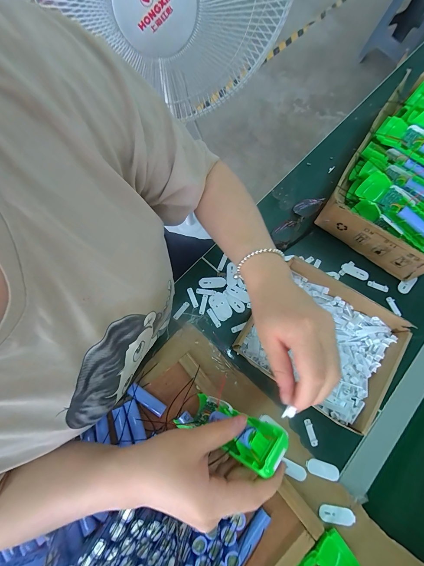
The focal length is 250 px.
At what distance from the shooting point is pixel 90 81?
0.191 meters

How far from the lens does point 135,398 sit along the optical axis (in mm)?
382

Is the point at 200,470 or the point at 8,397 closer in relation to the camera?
the point at 8,397

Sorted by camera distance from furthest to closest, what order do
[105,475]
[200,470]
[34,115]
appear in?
[105,475] → [200,470] → [34,115]

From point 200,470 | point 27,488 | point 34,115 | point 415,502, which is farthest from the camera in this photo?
point 415,502

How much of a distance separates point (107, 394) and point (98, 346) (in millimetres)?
67

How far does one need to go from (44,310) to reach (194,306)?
27.9 cm

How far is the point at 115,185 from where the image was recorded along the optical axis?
0.747ft

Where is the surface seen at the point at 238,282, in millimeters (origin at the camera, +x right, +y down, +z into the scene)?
(49, -1, 456)

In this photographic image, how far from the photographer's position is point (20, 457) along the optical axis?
0.220 meters

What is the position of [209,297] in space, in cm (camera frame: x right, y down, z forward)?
(-0.5, 2.6, 45.1)

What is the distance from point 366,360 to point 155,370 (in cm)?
33.8

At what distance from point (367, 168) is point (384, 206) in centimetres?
8.6

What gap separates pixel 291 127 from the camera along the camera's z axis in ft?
4.792

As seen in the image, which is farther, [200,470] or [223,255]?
[223,255]

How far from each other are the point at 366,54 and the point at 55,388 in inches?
100.22

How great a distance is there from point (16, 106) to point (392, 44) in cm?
229.4

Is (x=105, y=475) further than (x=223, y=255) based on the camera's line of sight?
No

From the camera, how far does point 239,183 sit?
348 mm

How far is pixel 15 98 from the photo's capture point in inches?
6.42

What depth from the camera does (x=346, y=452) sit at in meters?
0.373

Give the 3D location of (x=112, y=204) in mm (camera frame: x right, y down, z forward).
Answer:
(-92, -73, 228)

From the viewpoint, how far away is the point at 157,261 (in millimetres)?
309
